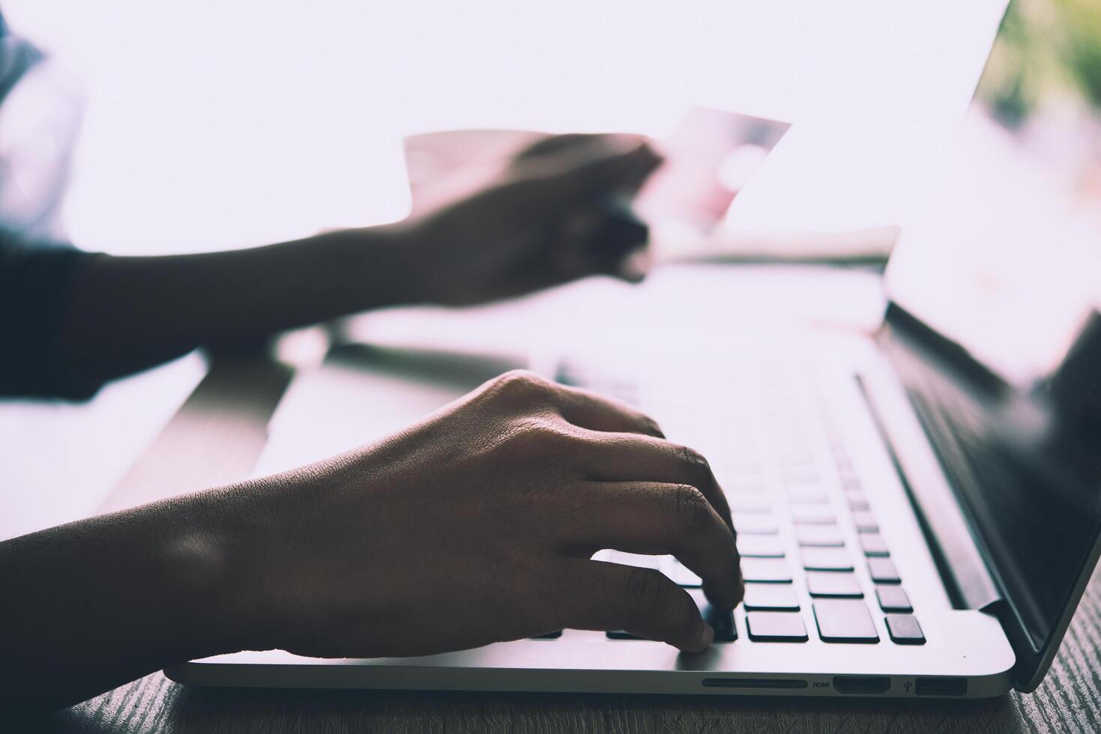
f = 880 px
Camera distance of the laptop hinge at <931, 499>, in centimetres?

Depth: 28.7 cm.

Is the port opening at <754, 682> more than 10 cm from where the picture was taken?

yes

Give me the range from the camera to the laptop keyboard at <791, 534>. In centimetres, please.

Around 27.4 cm.

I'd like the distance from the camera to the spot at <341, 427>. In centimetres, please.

About 32.2 cm.

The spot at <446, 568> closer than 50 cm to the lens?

yes

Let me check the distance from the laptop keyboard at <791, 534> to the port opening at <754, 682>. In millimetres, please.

~57 mm

